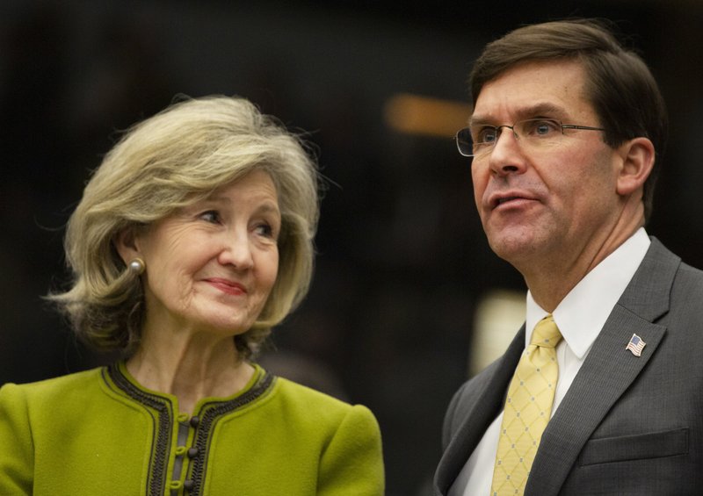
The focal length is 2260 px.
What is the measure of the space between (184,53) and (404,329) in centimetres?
217

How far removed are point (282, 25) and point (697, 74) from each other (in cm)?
280

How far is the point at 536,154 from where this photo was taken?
6719 millimetres

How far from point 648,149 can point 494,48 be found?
62cm

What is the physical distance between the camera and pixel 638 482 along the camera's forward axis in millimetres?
5703

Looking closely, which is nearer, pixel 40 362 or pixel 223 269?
pixel 223 269

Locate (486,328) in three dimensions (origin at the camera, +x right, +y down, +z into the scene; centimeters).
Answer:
(83, 49, 1384)

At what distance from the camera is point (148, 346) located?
286 inches

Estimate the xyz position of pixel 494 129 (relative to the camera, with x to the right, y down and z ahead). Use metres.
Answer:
(0.45, -0.37, 7.08)

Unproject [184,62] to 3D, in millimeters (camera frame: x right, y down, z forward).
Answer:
(-945, -1053, 12844)

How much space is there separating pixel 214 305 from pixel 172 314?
27 centimetres

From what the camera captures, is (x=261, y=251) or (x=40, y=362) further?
(x=40, y=362)

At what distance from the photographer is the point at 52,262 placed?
12344mm

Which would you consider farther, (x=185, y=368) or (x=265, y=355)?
(x=265, y=355)

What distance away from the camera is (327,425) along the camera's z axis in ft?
22.9

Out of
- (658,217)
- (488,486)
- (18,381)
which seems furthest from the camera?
(658,217)

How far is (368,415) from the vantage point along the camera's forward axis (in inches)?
279

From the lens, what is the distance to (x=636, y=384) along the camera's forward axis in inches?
235

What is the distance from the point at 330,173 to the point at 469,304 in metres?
1.33

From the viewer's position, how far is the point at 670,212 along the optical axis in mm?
14234

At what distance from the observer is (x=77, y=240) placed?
24.3 ft

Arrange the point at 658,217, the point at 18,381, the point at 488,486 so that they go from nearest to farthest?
the point at 488,486, the point at 18,381, the point at 658,217

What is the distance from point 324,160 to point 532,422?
22.5 ft
